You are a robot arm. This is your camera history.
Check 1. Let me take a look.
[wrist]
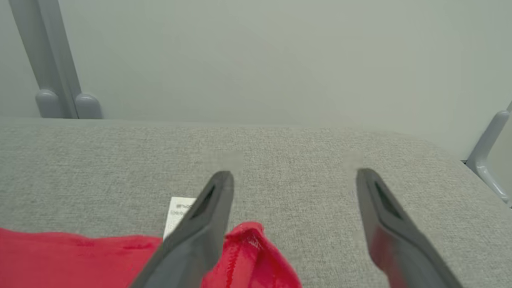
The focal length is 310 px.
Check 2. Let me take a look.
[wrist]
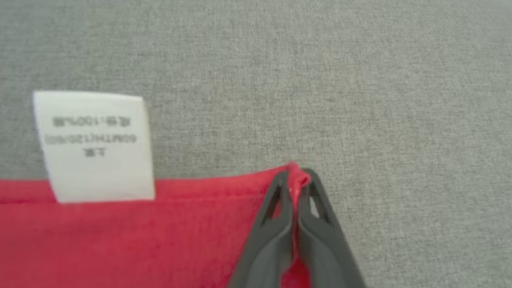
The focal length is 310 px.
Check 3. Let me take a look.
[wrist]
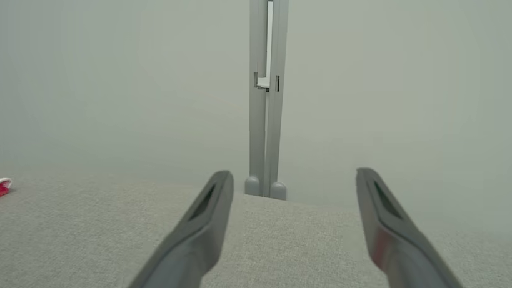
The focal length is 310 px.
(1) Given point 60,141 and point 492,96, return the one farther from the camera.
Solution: point 60,141
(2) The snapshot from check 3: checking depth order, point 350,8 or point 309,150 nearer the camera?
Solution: point 350,8
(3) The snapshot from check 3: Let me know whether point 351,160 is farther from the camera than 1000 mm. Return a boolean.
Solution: false
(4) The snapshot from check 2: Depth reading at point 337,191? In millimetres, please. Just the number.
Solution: 132
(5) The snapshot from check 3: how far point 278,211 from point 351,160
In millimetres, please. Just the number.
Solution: 337
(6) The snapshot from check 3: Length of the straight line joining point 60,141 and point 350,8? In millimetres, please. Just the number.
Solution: 850
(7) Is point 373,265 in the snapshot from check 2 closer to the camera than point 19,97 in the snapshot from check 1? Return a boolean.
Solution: true
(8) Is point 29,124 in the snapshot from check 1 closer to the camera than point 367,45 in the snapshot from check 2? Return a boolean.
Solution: false
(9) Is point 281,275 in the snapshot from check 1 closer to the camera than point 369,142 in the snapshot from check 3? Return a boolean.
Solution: true
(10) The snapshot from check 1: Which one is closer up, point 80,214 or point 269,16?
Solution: point 80,214
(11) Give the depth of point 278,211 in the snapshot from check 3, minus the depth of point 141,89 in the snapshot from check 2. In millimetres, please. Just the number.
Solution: 274
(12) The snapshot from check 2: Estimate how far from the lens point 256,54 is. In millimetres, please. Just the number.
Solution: 166
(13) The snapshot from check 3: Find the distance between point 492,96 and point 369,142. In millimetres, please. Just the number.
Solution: 256
